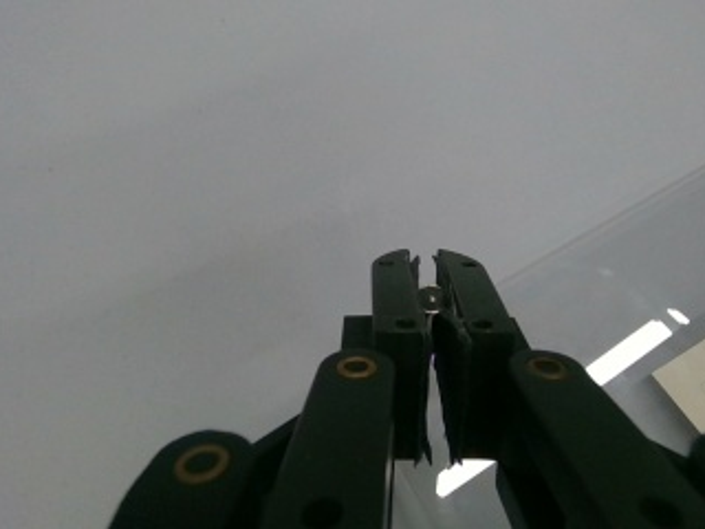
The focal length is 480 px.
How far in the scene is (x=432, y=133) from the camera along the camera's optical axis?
0.182 m

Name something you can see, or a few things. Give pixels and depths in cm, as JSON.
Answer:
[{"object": "small silver corner peg", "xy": [430, 294], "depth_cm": 9.6}]

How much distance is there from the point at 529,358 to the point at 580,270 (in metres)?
0.104

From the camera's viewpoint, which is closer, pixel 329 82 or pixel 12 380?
pixel 12 380

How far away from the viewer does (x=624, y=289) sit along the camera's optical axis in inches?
6.29

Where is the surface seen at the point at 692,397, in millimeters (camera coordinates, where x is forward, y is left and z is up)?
(146, -108, -42)

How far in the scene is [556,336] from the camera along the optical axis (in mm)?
152

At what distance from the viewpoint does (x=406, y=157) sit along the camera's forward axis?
177mm

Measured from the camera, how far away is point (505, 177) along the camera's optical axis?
0.576 feet

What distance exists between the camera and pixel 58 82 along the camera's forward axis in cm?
18.4

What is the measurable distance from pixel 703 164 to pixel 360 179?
13.7 centimetres

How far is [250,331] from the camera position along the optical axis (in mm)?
150

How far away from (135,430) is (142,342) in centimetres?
2.5

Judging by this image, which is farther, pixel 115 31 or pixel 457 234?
pixel 115 31

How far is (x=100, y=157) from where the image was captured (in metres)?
0.172

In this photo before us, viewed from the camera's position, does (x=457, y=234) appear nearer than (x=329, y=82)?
Yes

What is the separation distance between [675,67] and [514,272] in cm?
13.1

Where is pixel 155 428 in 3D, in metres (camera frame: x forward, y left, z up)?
(0.138, 0.056, -0.047)
